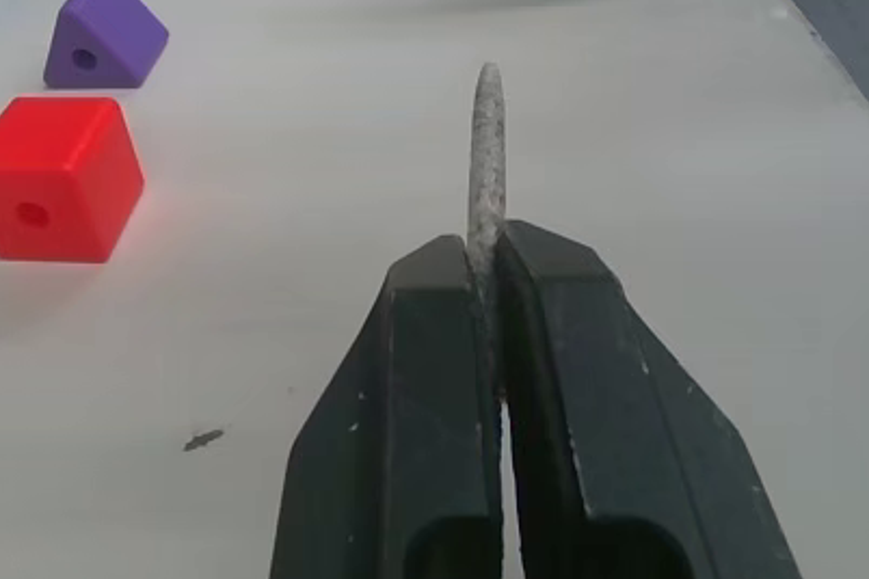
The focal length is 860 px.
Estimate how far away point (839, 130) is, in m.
0.22
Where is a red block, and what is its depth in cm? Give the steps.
Location: (50, 178)
Endpoints: (49, 96), (49, 260)
Apparent span = 260 − 96 = 164 px
Physical span ≈ 3.9 cm
Distance from the camera = focal length × physical span / apparent span = 860 × 3.9 / 164 = 20.5 cm
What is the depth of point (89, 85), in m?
0.26
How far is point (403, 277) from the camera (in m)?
0.08
